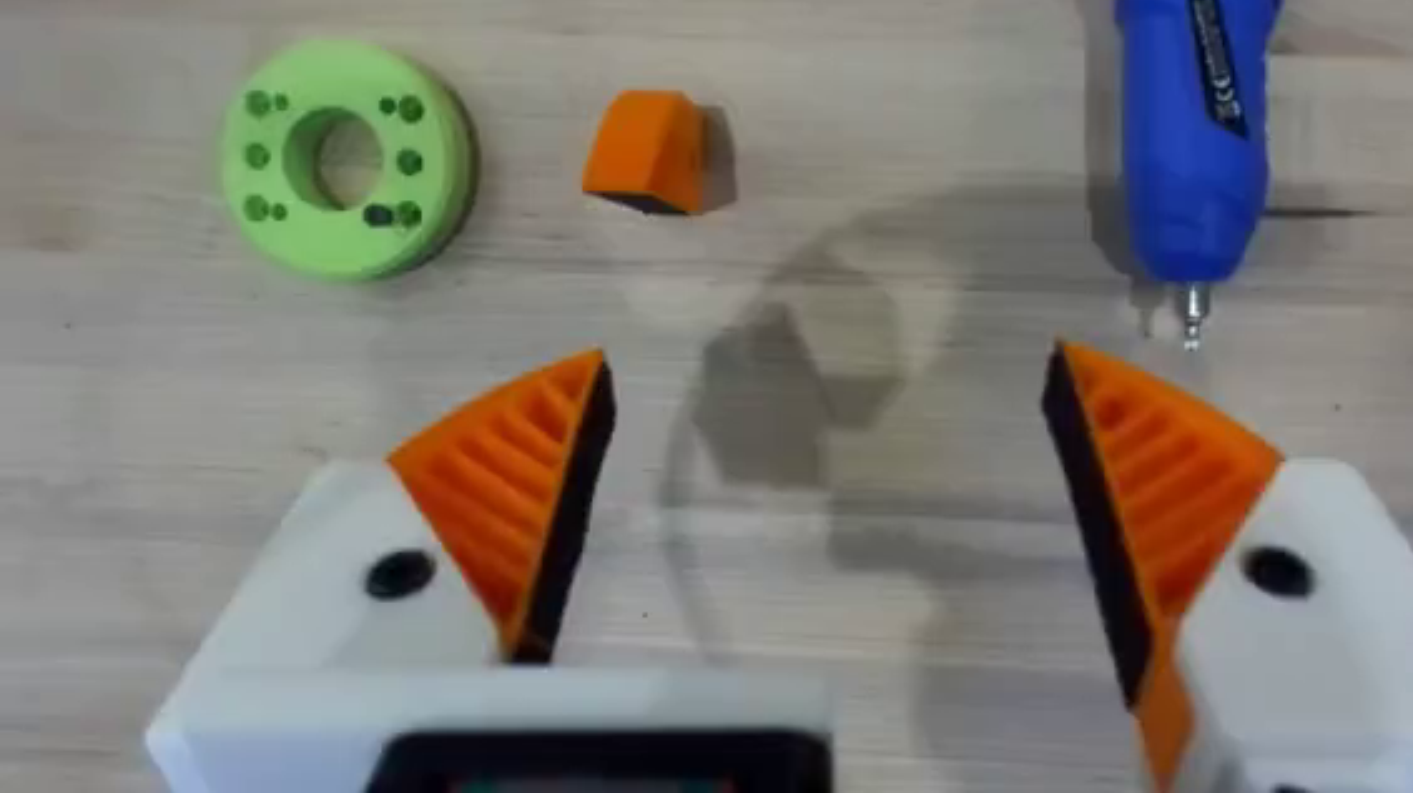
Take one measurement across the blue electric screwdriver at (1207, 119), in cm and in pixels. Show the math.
Physical span ≈ 4.5 cm
Edges: (1125, 119), (1266, 119)
Span in the image = 1266 - 1125 = 141 px
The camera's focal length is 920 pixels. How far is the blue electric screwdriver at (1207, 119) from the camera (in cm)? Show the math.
Depth = focal length · physical span / span in the image = 920 · 4.5 / 141 = 29.4 cm
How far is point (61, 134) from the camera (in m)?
0.361
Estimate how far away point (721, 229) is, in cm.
35.2
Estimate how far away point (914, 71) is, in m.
0.346
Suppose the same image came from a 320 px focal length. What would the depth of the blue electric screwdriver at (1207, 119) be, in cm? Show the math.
Depth = focal length · physical span / span in the image = 320 · 4.5 / 141 = 10.2 cm
